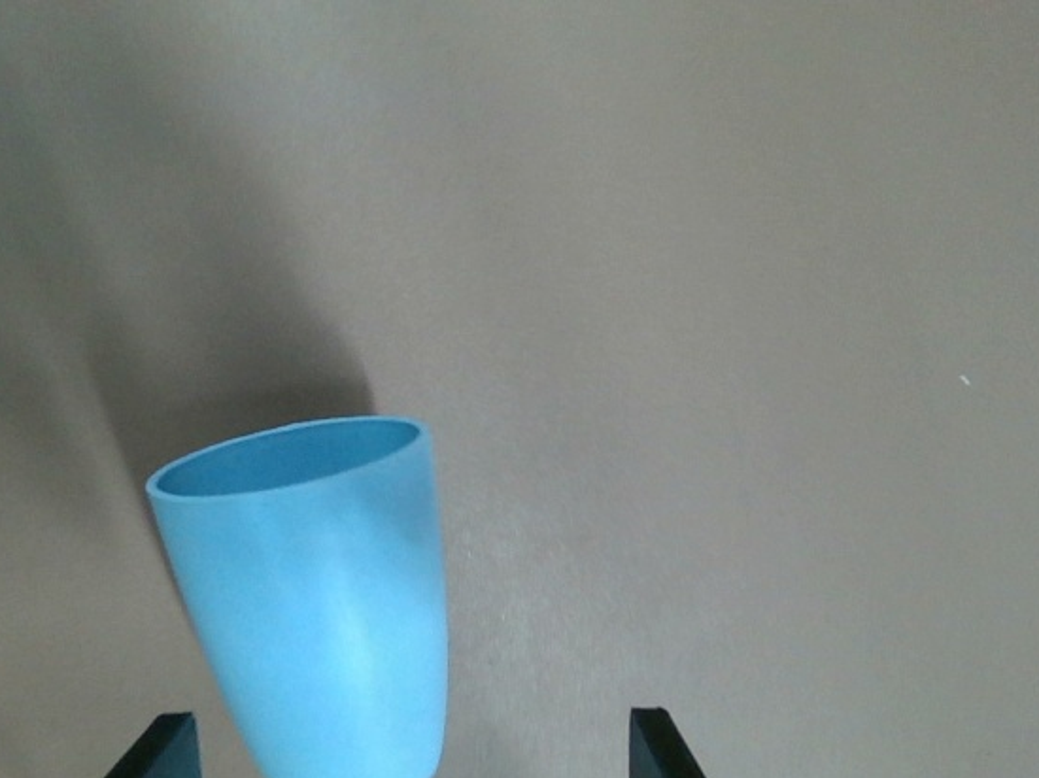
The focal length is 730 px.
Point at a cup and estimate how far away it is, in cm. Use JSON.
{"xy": [301, 537], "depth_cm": 16.8}
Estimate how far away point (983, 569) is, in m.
0.32
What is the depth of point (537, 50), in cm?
24.7
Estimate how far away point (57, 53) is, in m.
0.21
